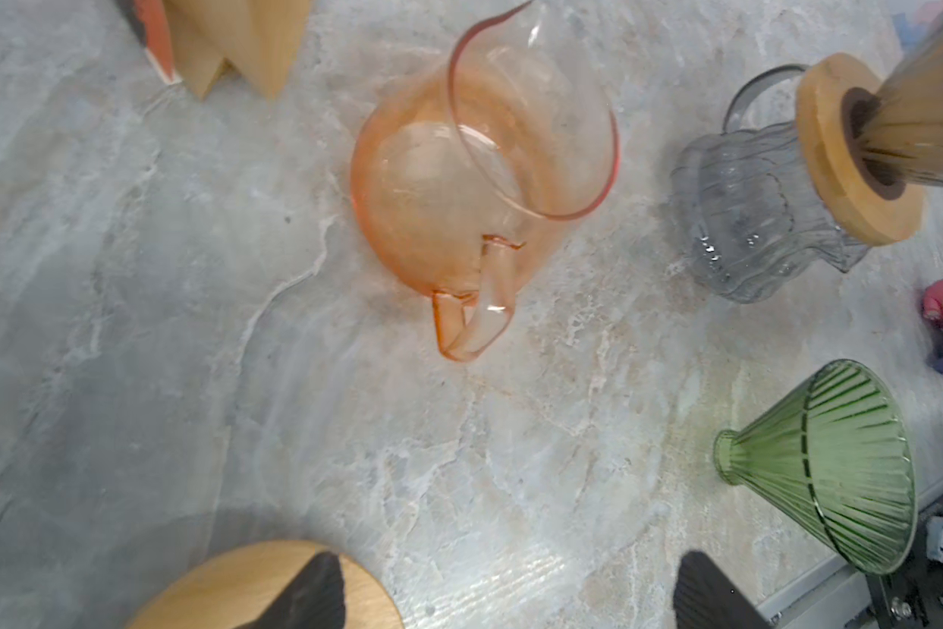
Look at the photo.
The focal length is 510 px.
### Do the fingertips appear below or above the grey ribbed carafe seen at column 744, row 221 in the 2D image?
Below

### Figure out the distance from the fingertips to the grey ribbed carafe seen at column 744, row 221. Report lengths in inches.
Roughly 10.2 inches

